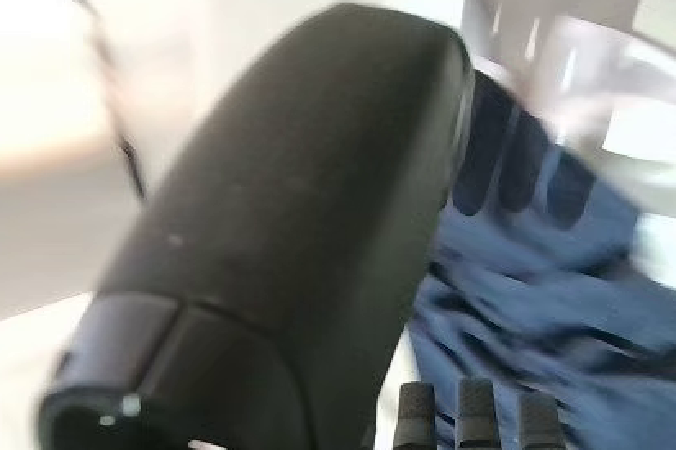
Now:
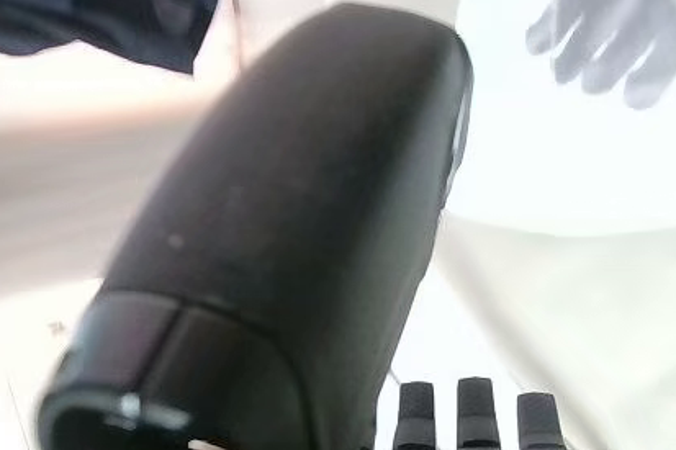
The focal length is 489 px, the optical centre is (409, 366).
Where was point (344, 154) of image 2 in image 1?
on the gripper
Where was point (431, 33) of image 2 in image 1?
on the gripper
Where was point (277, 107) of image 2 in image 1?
on the gripper
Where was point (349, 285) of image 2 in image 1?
on the gripper
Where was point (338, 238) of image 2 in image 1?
on the gripper
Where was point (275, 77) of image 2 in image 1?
on the gripper
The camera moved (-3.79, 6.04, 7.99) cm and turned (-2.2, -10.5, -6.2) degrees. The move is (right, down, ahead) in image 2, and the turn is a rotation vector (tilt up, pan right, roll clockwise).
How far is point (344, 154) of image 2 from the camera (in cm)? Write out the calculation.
Match in image 1: it moves with the camera, so can't triangulate
Depth by eye ≈ 6.4 cm
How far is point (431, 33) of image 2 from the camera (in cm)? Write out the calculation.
Match in image 1: it moves with the camera, so can't triangulate
Depth by eye ≈ 8.1 cm
